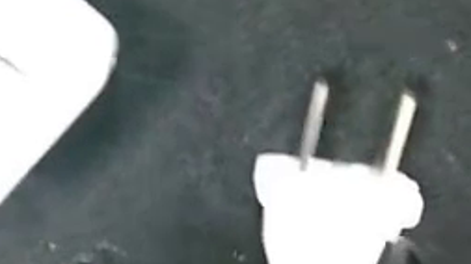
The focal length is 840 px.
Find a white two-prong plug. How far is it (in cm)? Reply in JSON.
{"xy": [332, 212], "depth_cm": 13.1}
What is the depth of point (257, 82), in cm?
12.6
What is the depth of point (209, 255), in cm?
13.6
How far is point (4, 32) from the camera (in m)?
0.11
